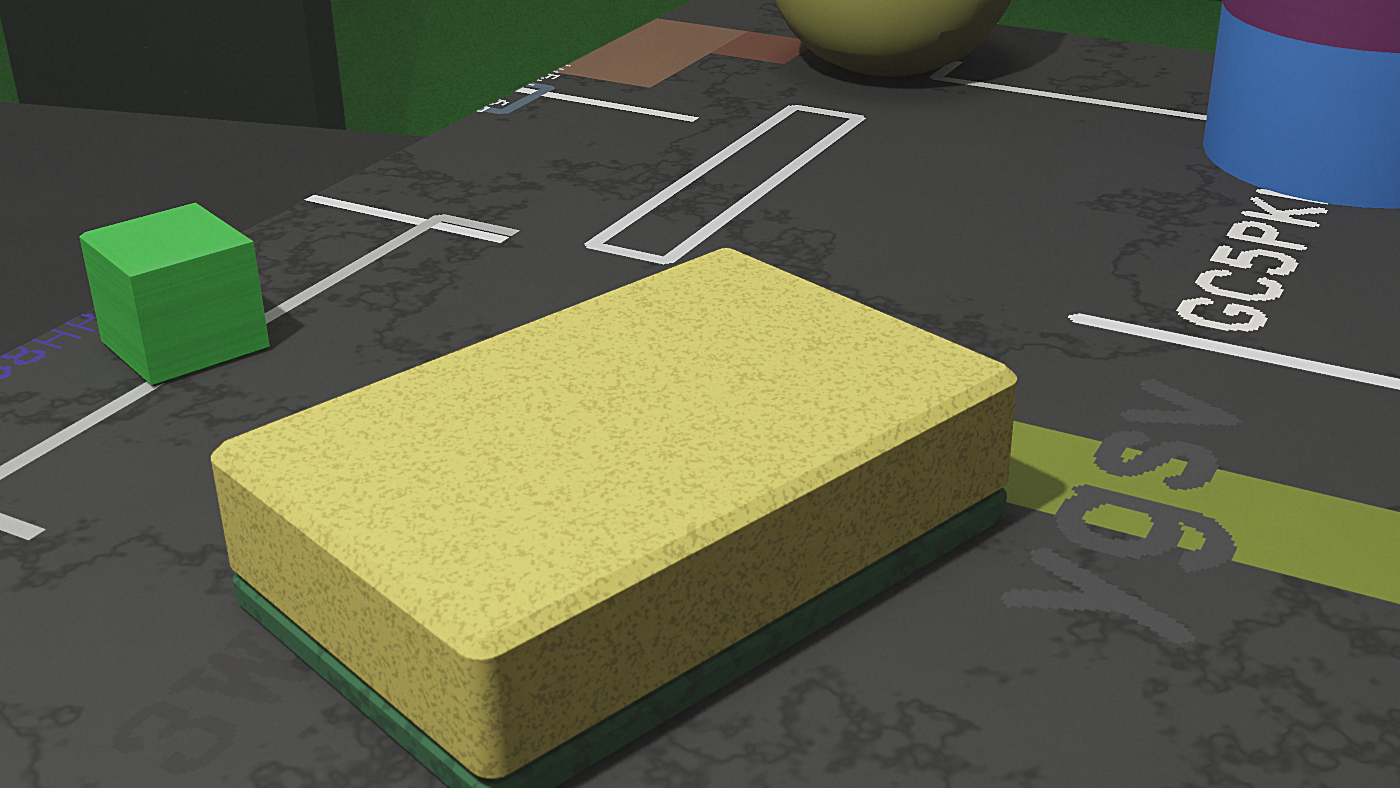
Query: What's the camera's distance to the block seen at (175, 292), in cm? Format: JSON
Result: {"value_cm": 34.0}
Query: What is the Euclidean distance between the surface at (905, 480) and the block seen at (175, 292), in cm? Format: JSON
Result: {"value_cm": 16.1}
Query: If I'm looking through this camera, how far away is the surface at (852, 29), in cm? Format: JSON
Result: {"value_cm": 48.6}
Query: Work out how far the sponge seen at (609, 510) is from the camera's viewpoint. Report lengths in cm. Format: JSON
Result: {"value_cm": 24.6}
Query: Estimate depth: the surface at (356, 498). Report lengths in cm. Format: JSON
Result: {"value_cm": 25.0}
